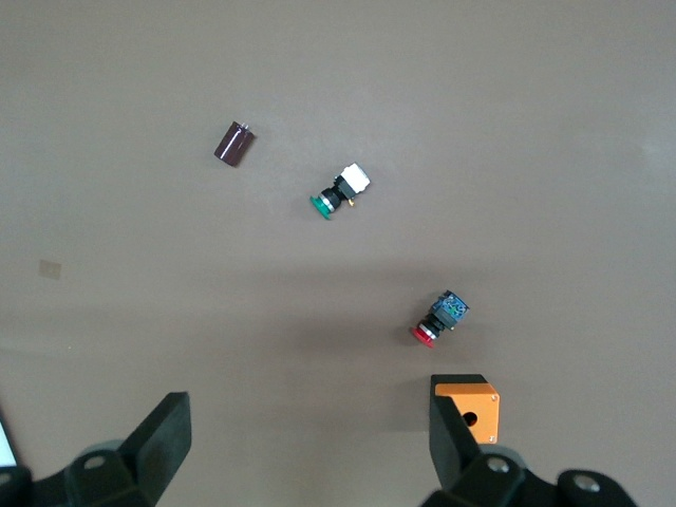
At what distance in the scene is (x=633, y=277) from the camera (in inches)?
22.50

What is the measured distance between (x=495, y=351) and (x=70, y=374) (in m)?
0.620

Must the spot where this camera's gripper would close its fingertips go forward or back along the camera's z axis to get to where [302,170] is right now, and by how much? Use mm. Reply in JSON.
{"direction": "forward", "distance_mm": 388}

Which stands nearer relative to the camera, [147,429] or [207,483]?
[147,429]

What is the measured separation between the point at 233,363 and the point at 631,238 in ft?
1.929

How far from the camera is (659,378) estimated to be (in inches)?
23.28

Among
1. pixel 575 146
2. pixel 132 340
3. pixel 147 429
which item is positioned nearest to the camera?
pixel 147 429

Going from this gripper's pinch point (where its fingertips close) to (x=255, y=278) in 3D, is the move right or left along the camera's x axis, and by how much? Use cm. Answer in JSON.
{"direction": "left", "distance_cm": 10.9}

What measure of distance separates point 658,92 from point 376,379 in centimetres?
54.5

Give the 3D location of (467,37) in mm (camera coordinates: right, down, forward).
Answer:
(165, -284, 528)

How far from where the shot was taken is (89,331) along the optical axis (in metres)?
0.583

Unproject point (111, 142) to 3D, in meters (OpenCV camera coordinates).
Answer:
(-0.309, -0.153, 0.547)

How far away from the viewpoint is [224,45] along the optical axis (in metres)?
0.530

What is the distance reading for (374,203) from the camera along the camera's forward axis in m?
0.558

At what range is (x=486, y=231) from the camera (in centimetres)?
56.3

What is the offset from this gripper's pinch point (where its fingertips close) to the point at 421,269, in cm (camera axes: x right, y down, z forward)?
(12.4, -3.9, 40.6)

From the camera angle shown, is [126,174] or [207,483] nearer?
[126,174]

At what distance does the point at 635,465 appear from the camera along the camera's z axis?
0.609m

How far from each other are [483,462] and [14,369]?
0.714 meters

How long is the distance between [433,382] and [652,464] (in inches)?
14.11

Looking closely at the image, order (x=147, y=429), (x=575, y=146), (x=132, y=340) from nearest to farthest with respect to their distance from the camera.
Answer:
(x=147, y=429) → (x=575, y=146) → (x=132, y=340)

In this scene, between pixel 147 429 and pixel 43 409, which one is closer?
pixel 147 429

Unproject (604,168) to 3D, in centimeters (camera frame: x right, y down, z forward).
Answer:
(35.9, -11.8, 55.1)

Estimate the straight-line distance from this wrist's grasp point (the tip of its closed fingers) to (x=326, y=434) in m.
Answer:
0.486

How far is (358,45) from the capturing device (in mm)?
530

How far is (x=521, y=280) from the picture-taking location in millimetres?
572

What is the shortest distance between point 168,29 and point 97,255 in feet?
1.047
